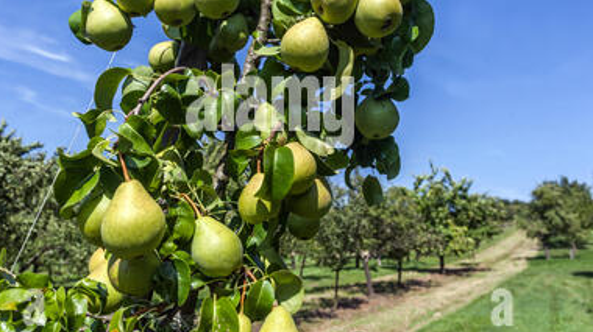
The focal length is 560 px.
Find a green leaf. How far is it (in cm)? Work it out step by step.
Position in the image: (281, 173)
Edge pixels: (278, 200), (284, 147)
Apparent size = sqrt((284 - 278)^2 + (200 - 147)^2) = 53 px
True size ≈ 6.0 cm
Depth = focal length * true size / apparent size = 560 * 6.0 / 53 = 63.4 cm
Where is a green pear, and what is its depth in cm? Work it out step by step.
Position in the image: (133, 222)
Edge pixels: (130, 257), (136, 181)
Apparent size = sqrt((136 - 130)^2 + (257 - 181)^2) = 76 px
True size ≈ 8.2 cm
Depth = focal length * true size / apparent size = 560 * 8.2 / 76 = 60.4 cm
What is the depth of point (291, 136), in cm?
70.0
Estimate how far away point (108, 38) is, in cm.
83.3
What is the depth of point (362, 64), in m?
0.795
